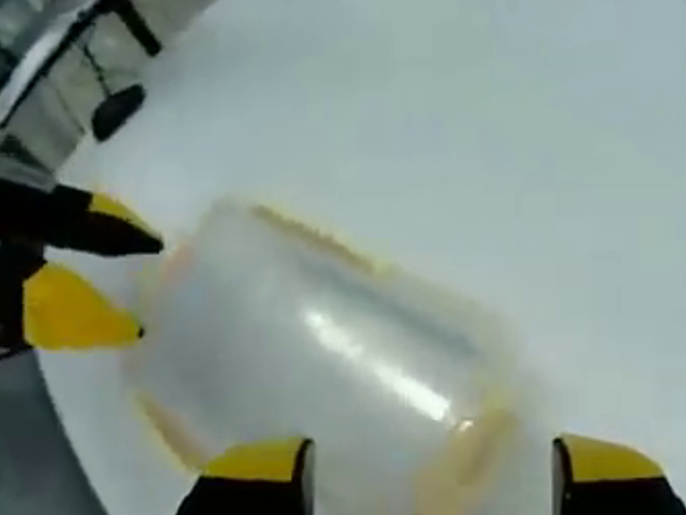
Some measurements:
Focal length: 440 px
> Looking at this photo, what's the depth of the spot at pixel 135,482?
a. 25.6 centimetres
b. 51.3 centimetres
a.
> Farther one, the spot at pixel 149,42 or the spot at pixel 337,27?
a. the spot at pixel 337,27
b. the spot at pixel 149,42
b.
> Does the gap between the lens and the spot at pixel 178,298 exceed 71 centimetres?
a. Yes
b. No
b.
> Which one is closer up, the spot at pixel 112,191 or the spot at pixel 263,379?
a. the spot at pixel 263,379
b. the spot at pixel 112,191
a.
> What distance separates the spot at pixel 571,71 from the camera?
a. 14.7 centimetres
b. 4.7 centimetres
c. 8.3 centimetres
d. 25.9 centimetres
d.
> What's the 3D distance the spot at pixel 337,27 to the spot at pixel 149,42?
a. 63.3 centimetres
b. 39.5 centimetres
a.
